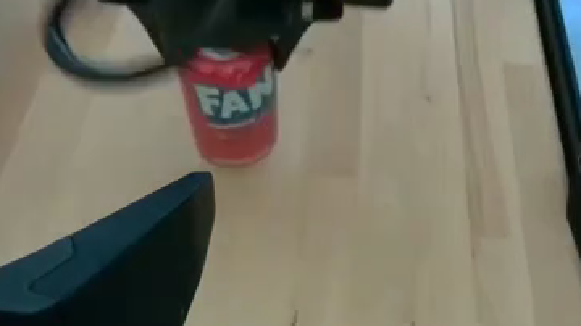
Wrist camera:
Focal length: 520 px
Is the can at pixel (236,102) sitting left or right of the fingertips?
Left
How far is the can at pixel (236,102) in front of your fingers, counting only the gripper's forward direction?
Approx. 226mm
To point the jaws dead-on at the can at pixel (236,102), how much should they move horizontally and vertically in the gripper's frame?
77mm left, then 62mm down
